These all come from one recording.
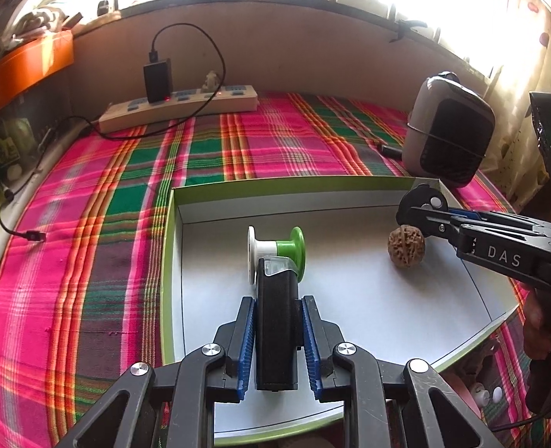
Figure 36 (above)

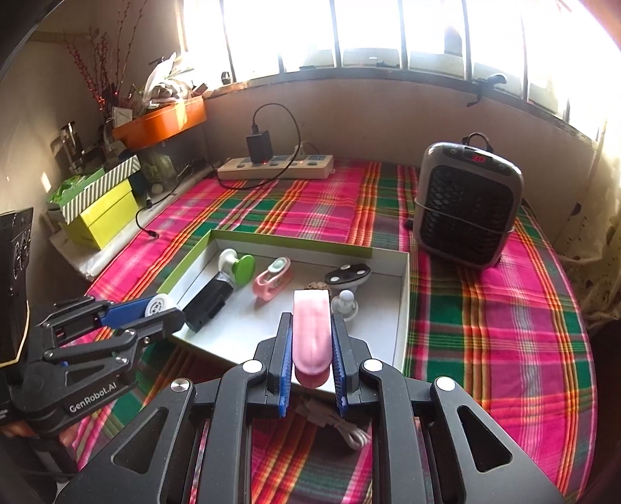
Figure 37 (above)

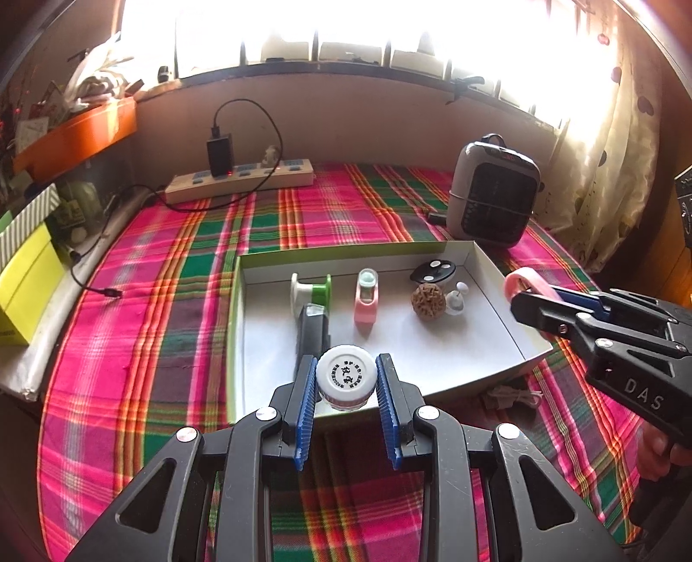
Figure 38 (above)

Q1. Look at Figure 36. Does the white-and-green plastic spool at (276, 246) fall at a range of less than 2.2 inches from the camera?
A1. no

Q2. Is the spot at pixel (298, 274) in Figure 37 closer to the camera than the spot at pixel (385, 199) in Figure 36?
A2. no

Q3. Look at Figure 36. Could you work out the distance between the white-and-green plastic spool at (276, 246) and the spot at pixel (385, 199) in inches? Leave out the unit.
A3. 5.0

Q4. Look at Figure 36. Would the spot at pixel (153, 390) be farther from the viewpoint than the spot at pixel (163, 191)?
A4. no

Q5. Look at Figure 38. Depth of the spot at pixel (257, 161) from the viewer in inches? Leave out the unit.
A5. 18.2

